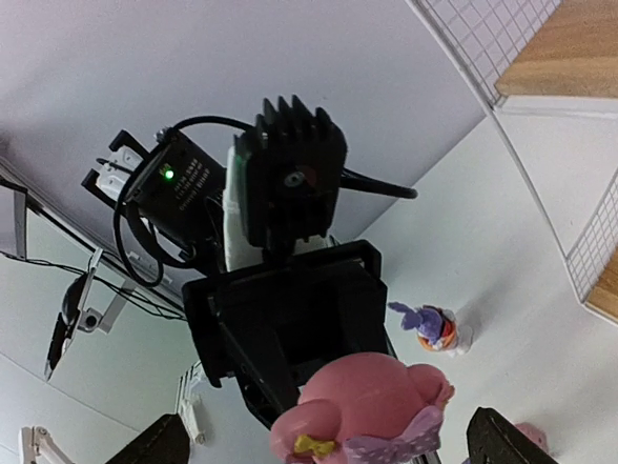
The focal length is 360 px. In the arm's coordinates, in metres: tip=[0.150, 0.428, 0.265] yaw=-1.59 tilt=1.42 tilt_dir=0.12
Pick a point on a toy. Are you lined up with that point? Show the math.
Toy: pixel (368, 415)
Where the gripper would land if it went straight down: (326, 437)
Error right in the picture ≈ 0.016 m
Error up in the picture ≈ 0.001 m
Picture right, in the arm's axes = (cos(yaw), sin(yaw)) = (cos(-1.59), sin(-1.59)) = (-0.019, -1.000)
Picture up, in the arm's axes = (-sin(yaw), cos(yaw)) = (1.000, -0.019)
Move = error right × picture right + error up × picture up = 0.016 × (-0.019, -1.000) + 0.001 × (1.000, -0.019) = (0.001, -0.016) m
Target = tip + move = (0.150, 0.428) + (0.001, -0.016) = (0.151, 0.412) m
Length of the move = √(0.001² + (-0.016)²) = 0.016 m
Lined up (within 0.02 m)? 0.016 < 0.02, so yes
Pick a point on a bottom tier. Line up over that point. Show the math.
Bottom tier: pixel (615, 297)
Where the gripper would land if it went straight down: (326, 437)
Error right in the picture ≈ 0.130 m
Error up in the picture ≈ 0.138 m
Picture right, in the arm's axes = (cos(yaw), sin(yaw)) = (cos(-1.59), sin(-1.59)) = (-0.019, -1.000)
Picture up, in the arm's axes = (-sin(yaw), cos(yaw)) = (1.000, -0.019)
Move = error right × picture right + error up × picture up = 0.130 × (-0.019, -1.000) + 0.138 × (1.000, -0.019) = (0.136, -0.133) m
Target = tip + move = (0.150, 0.428) + (0.136, -0.133) = (0.286, 0.295) m
Length of the move = √(0.136² + (-0.133)²) = 0.190 m
Lined up already (within 0.02 m)? 0.190 ≥ 0.02, so no
